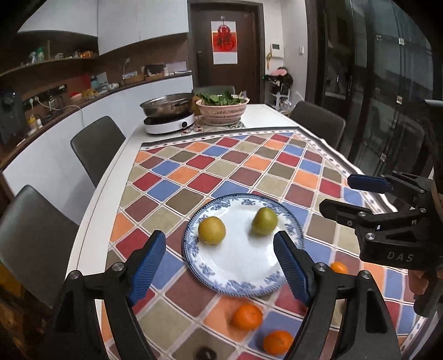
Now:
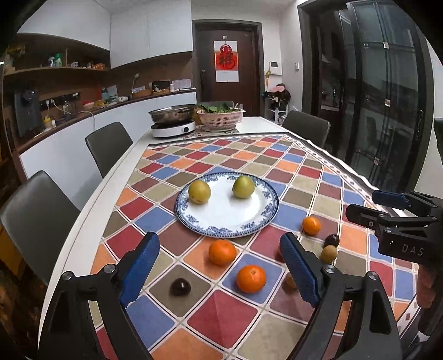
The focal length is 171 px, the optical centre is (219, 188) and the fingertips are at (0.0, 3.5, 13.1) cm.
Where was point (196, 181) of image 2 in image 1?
[206, 214]
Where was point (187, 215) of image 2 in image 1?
[200, 264]
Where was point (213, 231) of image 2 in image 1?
[234, 289]
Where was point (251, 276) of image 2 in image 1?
[280, 346]
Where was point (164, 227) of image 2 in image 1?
[174, 278]
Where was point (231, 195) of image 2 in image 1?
[250, 230]
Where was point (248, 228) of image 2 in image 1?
[273, 282]
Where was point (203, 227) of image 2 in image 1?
[222, 282]
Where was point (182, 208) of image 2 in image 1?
[192, 253]
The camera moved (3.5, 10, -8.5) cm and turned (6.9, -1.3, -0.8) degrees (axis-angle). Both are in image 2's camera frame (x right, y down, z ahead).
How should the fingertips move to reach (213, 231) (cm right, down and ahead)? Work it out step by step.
Same point in image 1: (234, 289)
Lens distortion: too large to triangulate
Depth by eye: about 28.5 cm
Right of the camera: about -1.0 cm
Down from the camera: about 7.5 cm
From the fingertips = (right, down, depth) - fingertips = (-1.0, 7.5, 28.5) - (0.0, 3.5, 13.1) = (-1.0, 4.0, 15.4) cm
If I closed now, would that point be between the fingertips? no
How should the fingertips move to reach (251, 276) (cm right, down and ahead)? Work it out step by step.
Same point in image 1: (280, 346)
Lens distortion: too large to triangulate
Depth by eye: about 19.2 cm
Right of the camera: about 4.0 cm
Down from the camera: about 11.1 cm
From the fingertips = (right, down, depth) - fingertips = (4.0, 11.1, 19.2) - (0.0, 3.5, 13.1) = (4.0, 7.6, 6.1) cm
If I closed now, would that point be between the fingertips? no
